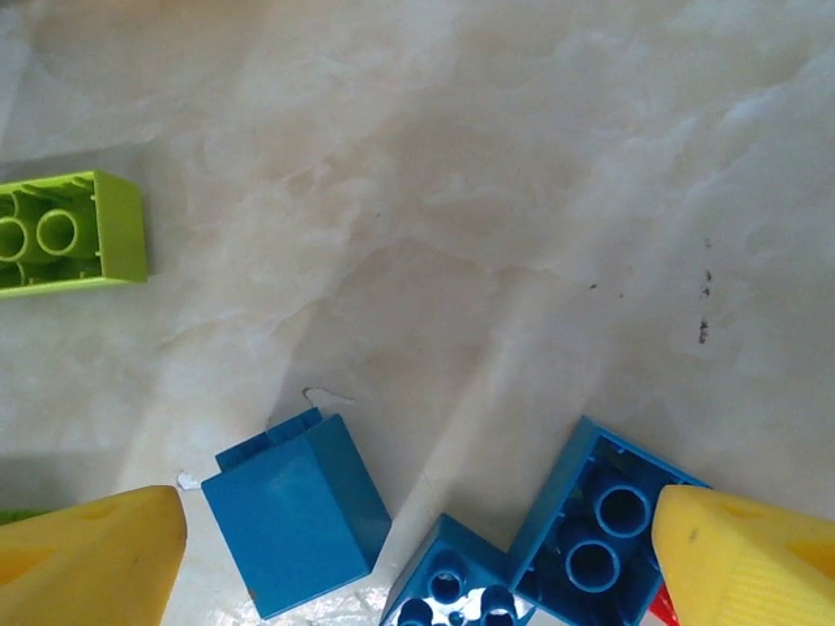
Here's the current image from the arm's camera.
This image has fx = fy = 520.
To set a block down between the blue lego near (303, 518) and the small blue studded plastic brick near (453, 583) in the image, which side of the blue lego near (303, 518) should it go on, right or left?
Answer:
right
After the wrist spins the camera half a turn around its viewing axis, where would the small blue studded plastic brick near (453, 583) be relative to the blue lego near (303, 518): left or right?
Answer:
left
